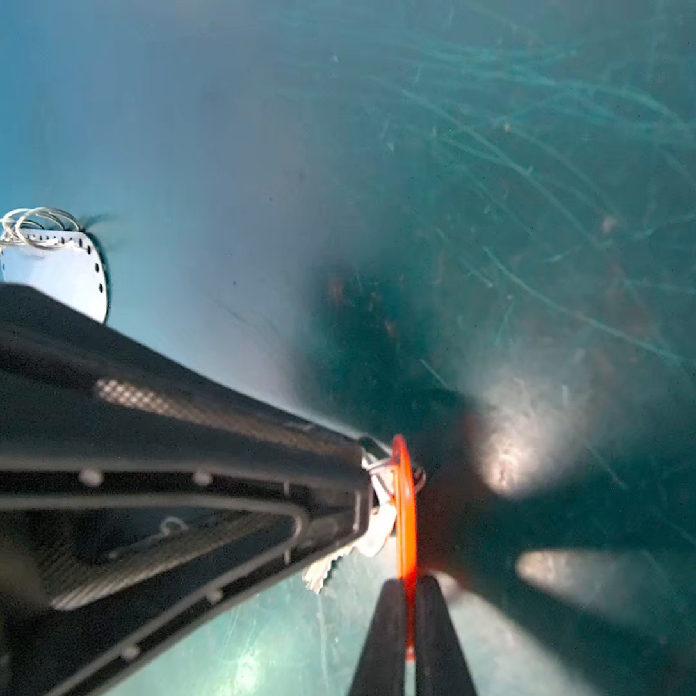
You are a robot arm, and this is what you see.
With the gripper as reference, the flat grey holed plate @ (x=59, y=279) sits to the left.
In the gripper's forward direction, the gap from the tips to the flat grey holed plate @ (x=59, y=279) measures 15 centimeters.
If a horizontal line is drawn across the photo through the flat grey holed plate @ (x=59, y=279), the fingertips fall below it.
